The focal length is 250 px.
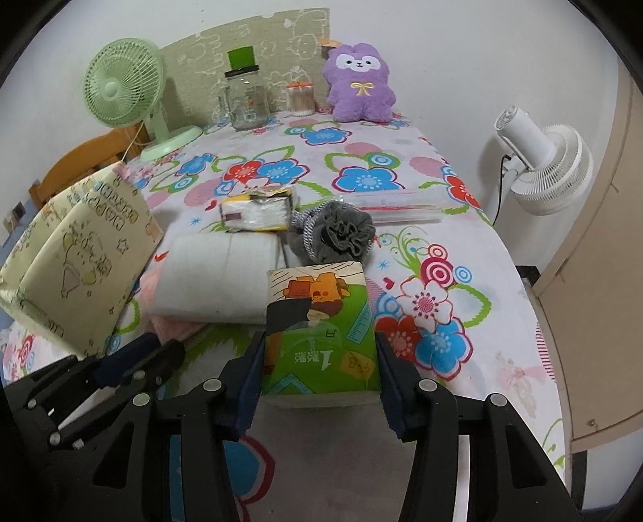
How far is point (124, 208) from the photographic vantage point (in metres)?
0.163

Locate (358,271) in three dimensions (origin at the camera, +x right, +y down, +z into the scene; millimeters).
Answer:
(20, -2, 129)

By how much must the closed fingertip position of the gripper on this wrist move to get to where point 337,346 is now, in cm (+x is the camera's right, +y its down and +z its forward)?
(0.7, -0.6, -2.7)

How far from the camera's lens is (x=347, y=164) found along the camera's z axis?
287 mm

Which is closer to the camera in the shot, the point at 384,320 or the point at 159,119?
the point at 384,320

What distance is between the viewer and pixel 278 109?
0.523 metres

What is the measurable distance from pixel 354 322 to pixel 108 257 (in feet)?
0.644

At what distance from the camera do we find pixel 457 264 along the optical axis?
17.6 cm

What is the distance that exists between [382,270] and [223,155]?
13.13 inches

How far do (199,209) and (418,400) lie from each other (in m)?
0.274

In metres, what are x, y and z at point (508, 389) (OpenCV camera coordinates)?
(0.119, 0.072, 0.110)

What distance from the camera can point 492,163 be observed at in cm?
57.4

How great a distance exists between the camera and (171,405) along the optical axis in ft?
0.215

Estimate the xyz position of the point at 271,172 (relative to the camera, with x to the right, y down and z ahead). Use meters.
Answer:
(-0.061, -0.130, 0.290)

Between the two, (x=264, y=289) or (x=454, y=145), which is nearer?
(x=264, y=289)

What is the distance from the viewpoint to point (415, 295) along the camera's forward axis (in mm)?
162

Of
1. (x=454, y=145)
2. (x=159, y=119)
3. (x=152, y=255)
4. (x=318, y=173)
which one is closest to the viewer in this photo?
(x=152, y=255)

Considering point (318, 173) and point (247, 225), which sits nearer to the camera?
point (247, 225)

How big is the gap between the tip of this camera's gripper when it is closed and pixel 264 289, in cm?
5.0

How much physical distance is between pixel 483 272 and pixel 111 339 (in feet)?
1.042

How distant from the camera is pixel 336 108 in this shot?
1.325 feet

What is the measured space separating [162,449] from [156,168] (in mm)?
505

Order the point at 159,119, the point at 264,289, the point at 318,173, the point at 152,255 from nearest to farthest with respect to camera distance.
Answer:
the point at 264,289 < the point at 152,255 < the point at 318,173 < the point at 159,119

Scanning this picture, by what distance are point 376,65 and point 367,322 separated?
1.719ft

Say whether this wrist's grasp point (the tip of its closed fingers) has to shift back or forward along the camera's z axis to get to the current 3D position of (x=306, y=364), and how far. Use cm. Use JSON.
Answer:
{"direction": "back", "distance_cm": 3.1}

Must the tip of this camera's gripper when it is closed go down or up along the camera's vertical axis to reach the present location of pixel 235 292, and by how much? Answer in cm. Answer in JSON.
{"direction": "up", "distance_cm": 2.6}

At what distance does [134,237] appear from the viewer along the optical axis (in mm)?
180
